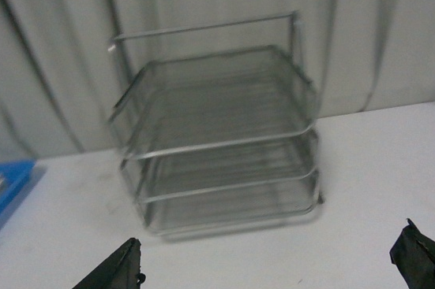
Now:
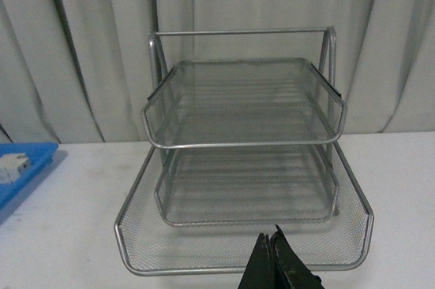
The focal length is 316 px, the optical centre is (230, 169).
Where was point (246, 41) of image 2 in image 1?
[214, 34]
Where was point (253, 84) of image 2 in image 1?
[226, 77]
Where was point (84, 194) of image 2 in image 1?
[65, 210]
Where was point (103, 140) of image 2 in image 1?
[81, 150]
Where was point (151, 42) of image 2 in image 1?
[112, 48]
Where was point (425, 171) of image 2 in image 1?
[408, 147]
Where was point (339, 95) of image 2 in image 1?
[310, 82]
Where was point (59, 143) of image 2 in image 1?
[35, 160]
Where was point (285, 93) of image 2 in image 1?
[260, 83]
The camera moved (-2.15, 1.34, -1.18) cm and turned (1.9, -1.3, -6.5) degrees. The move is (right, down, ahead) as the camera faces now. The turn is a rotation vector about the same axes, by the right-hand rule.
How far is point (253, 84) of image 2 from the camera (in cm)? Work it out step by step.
In image 1: (226, 77)
Lens distortion: small
Without the rotation = (226, 77) rotated by (-1.9, 1.3, 6.5) degrees = (243, 89)
Parallax in x = 243 - 253 = -10 px
Pixels from centre = 243 - 230 = 13 px
Depth = (focal length * move right - pixels from centre * move ahead) / parallax = (316 * (-2.15) - 13 * (-1.18)) / (-10) = (-679.4 - (-15.34)) / (-10) = -664.06 / (-10) = 66.4 cm
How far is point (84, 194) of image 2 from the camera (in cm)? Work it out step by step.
In image 1: (65, 210)
Lens distortion: small
Without the rotation = (65, 210) rotated by (-1.9, 1.3, 6.5) degrees = (69, 202)
Parallax in x = 69 - 84 = -15 px
Pixels from centre = 69 - 230 = -161 px
Depth = (focal length * move right - pixels from centre * move ahead) / parallax = (316 * (-2.15) - (-161) * (-1.18)) / (-15) = (-679.4 - 189.98) / (-15) = -869.38 / (-15) = 58.0 cm
